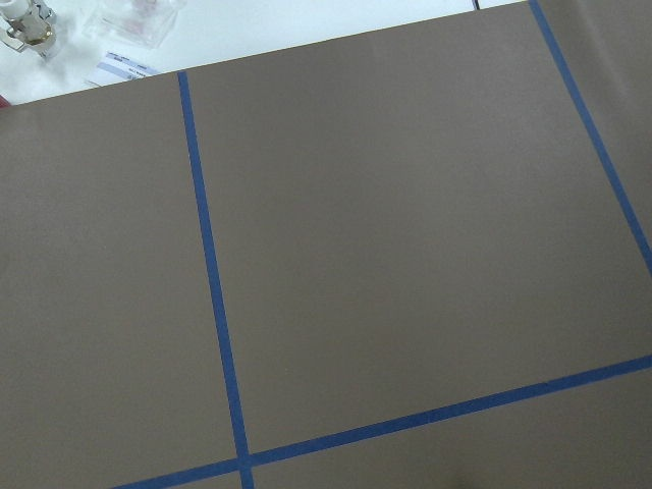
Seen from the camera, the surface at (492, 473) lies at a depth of 393 mm.
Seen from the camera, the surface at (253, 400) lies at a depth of 414 mm.
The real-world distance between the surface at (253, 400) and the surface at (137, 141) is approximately 289 mm.
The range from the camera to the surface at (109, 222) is 467 mm.
